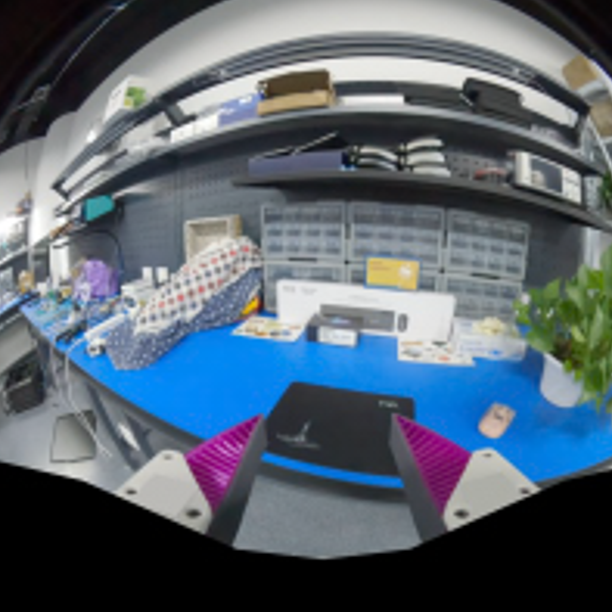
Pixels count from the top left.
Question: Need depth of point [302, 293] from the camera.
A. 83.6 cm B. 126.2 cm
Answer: A

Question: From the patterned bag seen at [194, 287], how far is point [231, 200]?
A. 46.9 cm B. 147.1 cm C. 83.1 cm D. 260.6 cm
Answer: A

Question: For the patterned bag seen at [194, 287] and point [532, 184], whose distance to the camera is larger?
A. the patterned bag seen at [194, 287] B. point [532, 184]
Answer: A

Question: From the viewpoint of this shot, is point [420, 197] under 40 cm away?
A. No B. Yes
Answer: A

